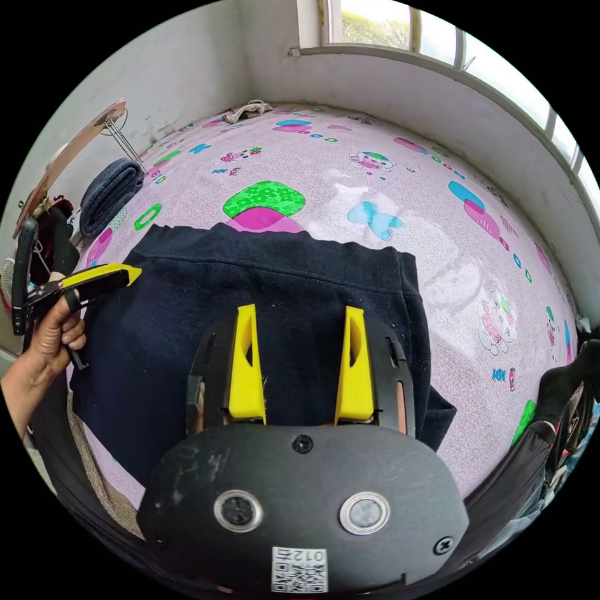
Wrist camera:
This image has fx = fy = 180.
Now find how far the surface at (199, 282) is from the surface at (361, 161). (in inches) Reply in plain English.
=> The actual distance between the surface at (361, 161) and the surface at (199, 282) is close to 36.7 inches.
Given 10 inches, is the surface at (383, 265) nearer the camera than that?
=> Nope
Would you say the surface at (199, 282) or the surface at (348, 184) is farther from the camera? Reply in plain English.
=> From the camera's viewpoint, the farther of the surface at (199, 282) and the surface at (348, 184) is the surface at (348, 184).
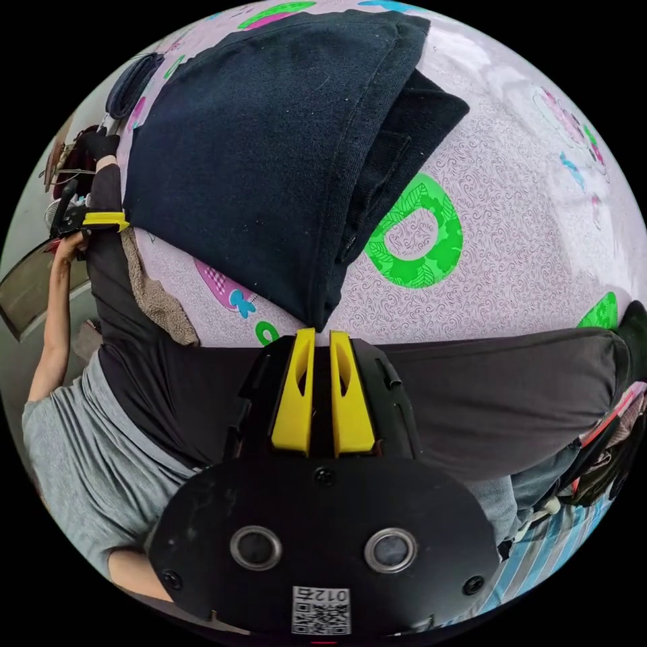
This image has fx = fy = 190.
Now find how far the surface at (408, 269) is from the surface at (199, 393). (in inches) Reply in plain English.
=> The actual distance between the surface at (199, 393) and the surface at (408, 269) is close to 24.1 inches.
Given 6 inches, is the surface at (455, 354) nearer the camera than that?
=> Nope
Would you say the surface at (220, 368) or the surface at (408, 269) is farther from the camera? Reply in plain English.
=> From the camera's viewpoint, the farther of the surface at (220, 368) and the surface at (408, 269) is the surface at (220, 368).
